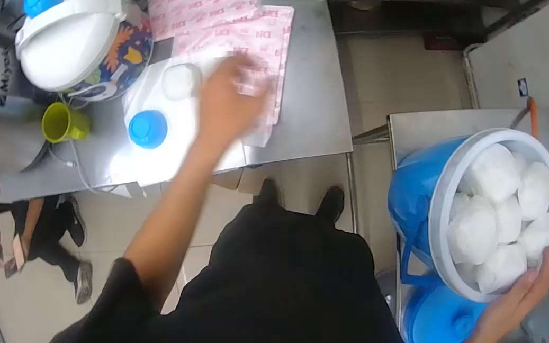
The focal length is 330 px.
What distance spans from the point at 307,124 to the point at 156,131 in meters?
0.331

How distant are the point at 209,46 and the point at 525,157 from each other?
0.659 meters

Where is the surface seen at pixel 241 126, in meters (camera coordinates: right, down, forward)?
(-0.043, -0.058, 0.418)

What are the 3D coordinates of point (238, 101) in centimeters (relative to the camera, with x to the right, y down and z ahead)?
(-4.7, -9.1, 41.4)

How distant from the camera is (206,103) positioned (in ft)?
1.332

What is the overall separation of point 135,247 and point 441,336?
2.305 ft

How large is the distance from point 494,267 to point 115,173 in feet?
2.621

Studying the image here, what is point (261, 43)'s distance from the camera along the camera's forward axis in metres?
0.681

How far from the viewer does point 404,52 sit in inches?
59.79

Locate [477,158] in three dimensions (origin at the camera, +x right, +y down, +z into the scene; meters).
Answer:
(0.278, -0.020, 0.382)

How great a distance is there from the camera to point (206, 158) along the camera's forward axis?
403mm

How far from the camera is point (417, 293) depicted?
67.7 centimetres

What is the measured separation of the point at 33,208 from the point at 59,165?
78.6 cm

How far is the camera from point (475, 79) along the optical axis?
133.2 centimetres

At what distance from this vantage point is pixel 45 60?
19.03 inches

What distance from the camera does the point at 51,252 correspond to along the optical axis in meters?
1.526

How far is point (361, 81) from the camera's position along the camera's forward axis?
1.585m
